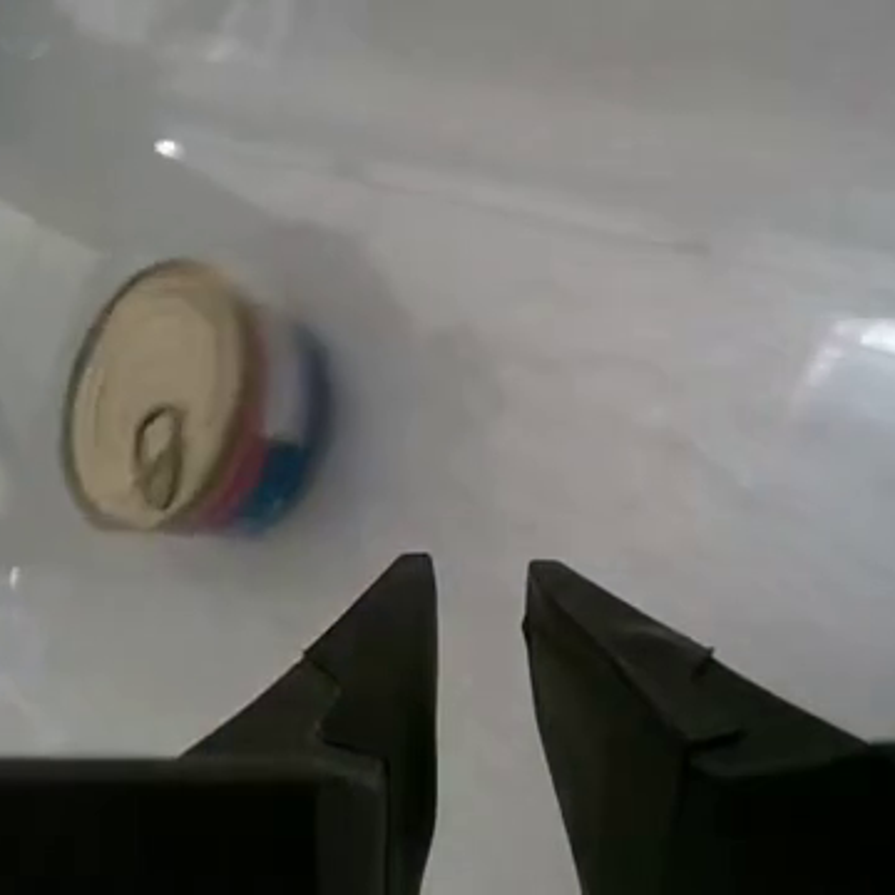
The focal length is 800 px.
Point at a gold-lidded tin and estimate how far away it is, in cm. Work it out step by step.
Position in the image: (162, 361)
Edges: (127, 529), (185, 259)
Size in pixels = sqrt((185 - 127)**2 + (529 - 259)**2) = 276 px
Real size ~ 8.6 cm
Depth = focal length * real size / size in pixels = 800 * 8.6 / 276 = 24.9 cm
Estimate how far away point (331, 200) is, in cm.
27.9
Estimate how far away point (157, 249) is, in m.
0.338
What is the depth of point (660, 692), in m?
0.067
